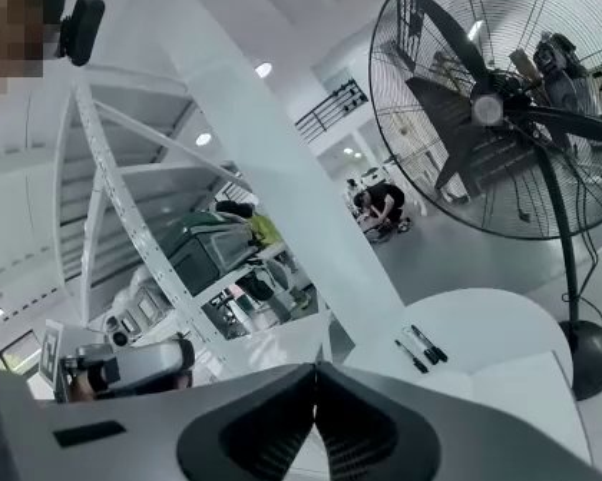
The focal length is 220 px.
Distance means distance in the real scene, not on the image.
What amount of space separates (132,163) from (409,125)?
4.438 feet

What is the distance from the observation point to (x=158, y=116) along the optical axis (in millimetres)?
880

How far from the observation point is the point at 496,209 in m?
0.505

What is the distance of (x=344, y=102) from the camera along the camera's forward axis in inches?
203.59

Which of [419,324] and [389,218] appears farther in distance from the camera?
[389,218]

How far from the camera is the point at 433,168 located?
0.610m

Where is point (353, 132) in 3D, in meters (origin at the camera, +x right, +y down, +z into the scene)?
(1.331, -2.869, 5.283)

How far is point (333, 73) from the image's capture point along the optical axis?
494.7cm

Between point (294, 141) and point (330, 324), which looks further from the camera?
point (330, 324)

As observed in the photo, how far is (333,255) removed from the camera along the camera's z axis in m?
0.765

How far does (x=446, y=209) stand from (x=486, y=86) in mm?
420

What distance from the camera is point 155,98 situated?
76.4 cm

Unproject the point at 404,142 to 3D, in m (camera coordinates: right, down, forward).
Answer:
(0.338, -0.333, 0.640)

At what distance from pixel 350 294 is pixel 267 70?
6.177 m

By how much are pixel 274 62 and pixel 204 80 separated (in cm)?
559.7

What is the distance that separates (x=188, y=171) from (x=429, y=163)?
0.845 metres

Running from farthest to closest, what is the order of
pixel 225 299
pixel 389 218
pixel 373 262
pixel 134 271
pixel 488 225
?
pixel 225 299
pixel 389 218
pixel 134 271
pixel 373 262
pixel 488 225

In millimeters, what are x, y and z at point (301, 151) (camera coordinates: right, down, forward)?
(0, -339, 789)

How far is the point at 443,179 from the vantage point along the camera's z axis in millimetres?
604

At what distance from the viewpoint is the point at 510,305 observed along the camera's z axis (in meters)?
0.321

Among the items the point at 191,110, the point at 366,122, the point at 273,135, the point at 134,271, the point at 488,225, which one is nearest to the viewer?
the point at 488,225

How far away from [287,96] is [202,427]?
266.07 inches

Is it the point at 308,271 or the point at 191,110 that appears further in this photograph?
the point at 191,110
